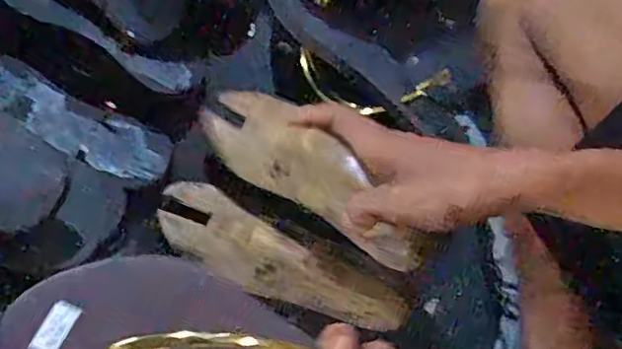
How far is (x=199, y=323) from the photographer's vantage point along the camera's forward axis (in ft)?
1.702

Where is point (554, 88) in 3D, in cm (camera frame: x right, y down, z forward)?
(18.5, -6.6, 45.8)

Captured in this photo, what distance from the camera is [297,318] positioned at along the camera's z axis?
1.752 ft

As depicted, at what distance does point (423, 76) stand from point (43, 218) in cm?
36.4

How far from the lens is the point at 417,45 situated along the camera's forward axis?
57.8 centimetres

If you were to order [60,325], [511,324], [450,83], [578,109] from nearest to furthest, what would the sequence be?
[60,325] < [578,109] < [511,324] < [450,83]

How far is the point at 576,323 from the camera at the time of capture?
17.43 inches

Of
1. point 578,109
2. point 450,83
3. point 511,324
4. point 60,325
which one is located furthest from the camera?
point 450,83

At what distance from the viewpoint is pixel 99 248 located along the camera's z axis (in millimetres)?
529

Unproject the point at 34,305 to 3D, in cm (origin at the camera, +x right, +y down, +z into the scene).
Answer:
(-22.5, 10.6, 49.0)

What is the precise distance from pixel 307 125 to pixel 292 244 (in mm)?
101

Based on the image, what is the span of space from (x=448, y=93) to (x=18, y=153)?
390 millimetres

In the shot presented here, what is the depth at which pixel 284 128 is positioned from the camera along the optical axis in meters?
0.470

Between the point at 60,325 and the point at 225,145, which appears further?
the point at 225,145

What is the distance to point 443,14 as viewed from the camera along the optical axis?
0.568 meters

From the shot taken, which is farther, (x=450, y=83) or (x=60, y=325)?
(x=450, y=83)

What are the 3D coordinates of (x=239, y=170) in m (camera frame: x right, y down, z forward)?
(-0.062, -0.004, 0.520)

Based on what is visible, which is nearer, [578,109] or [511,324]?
[578,109]

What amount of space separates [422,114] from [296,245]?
0.188 metres

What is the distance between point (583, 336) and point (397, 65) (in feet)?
0.944

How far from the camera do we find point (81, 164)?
54.4 centimetres

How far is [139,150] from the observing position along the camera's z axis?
559 millimetres

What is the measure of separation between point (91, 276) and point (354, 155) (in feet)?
0.847
